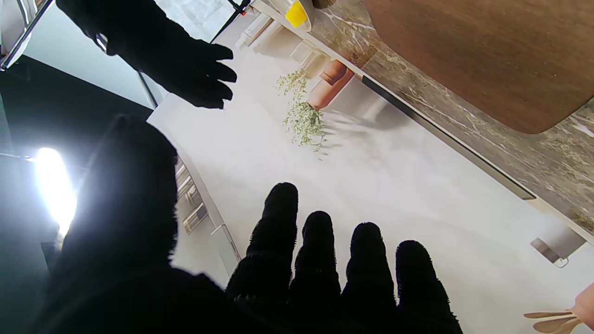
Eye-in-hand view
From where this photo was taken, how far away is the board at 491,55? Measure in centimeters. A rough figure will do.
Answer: It's 22 centimeters away.
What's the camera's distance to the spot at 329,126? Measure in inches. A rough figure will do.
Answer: I'd say 31 inches.
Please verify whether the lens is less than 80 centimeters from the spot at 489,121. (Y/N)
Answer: Y
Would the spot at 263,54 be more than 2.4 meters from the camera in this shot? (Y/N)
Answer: N
